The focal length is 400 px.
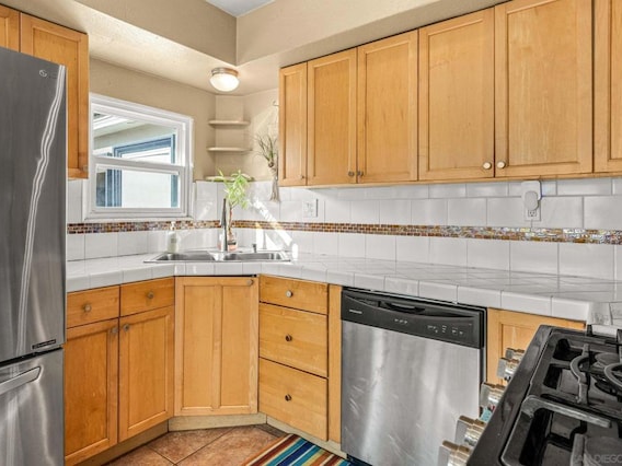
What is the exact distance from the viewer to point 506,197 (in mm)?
2105

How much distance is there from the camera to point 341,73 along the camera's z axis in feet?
7.79

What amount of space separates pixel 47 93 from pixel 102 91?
1257mm

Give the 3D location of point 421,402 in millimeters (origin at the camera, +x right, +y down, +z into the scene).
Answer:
(464, 715, 1720)

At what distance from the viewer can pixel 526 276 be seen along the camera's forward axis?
6.32 ft

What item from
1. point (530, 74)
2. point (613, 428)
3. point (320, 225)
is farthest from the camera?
point (320, 225)

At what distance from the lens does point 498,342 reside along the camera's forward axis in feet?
5.11

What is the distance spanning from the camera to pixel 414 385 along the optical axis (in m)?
1.74

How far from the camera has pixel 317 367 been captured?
2.08 m

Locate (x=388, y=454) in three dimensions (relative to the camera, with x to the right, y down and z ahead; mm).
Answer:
(349, 1004, 1839)

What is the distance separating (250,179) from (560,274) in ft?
6.96

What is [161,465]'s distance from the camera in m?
2.00

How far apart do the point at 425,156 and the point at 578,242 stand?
813 mm

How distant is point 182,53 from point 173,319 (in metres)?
1.56

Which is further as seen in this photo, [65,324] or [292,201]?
[292,201]

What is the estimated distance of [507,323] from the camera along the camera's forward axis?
1542mm

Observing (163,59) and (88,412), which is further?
(163,59)

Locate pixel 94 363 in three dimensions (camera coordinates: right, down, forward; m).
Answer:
(-0.99, 0.60, 1.84)

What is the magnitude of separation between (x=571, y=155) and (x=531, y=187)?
339 mm

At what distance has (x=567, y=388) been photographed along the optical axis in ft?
2.19

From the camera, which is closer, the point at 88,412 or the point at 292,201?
the point at 88,412

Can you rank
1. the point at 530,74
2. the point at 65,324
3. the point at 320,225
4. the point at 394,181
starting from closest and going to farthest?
the point at 65,324
the point at 530,74
the point at 394,181
the point at 320,225

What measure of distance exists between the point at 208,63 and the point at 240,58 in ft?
0.67
